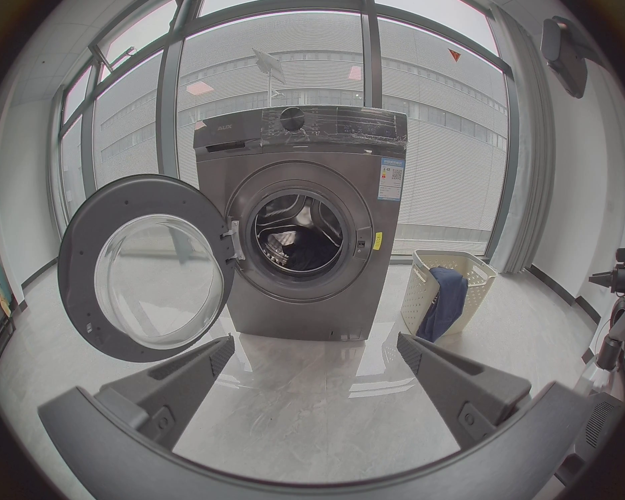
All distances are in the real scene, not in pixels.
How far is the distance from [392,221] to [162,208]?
1.873 feet

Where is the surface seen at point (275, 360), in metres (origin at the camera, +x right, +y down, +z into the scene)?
(-0.146, 0.441, 0.614)

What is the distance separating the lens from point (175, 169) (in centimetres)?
106.6

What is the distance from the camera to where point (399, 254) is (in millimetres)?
1363

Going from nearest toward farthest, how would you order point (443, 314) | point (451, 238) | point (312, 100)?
point (443, 314), point (312, 100), point (451, 238)

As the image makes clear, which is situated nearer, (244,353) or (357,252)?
(357,252)

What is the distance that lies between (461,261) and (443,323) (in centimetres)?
42.9

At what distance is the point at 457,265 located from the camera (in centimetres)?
75.4

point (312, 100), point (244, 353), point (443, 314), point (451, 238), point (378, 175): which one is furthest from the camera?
point (451, 238)

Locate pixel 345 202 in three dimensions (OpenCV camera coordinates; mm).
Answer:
(89, -129, 459)

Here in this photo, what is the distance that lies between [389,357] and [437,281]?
37.0 centimetres

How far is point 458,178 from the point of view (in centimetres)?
107.6

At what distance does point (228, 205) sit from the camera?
47.1 cm

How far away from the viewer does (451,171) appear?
1.06 m

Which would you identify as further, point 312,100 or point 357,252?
point 312,100

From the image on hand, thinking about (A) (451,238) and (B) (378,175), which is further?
(A) (451,238)

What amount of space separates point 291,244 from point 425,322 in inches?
25.84

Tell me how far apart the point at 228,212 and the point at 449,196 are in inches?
61.00

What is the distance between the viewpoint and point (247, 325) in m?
0.68

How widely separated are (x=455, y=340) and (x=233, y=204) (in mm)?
1101

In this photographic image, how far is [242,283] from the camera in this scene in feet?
1.91

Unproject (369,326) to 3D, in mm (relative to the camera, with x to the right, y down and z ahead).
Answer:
(230, 310, 648)

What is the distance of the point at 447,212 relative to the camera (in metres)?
1.20
